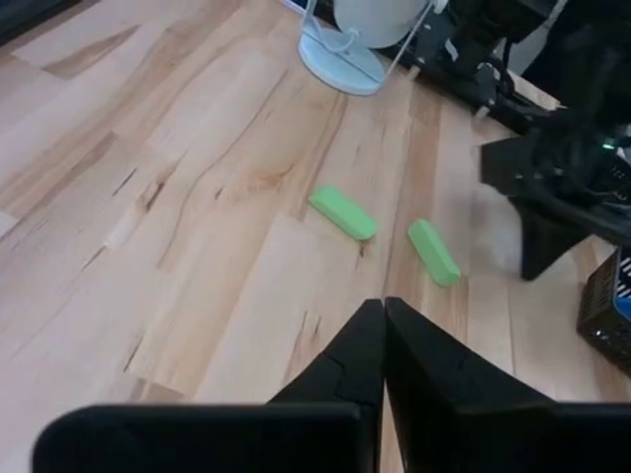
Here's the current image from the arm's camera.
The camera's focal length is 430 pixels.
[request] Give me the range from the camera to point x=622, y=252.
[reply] 405 mm
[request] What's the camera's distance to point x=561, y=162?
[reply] 320 mm
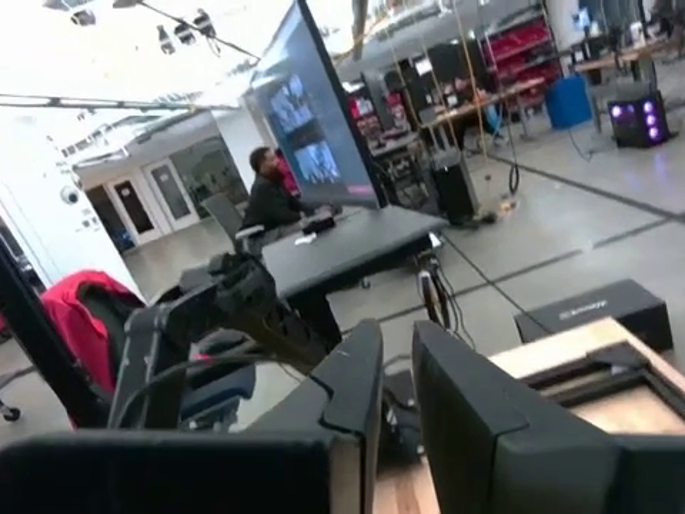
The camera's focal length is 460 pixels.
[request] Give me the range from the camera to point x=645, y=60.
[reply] 4568 mm
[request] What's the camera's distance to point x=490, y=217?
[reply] 4058 mm
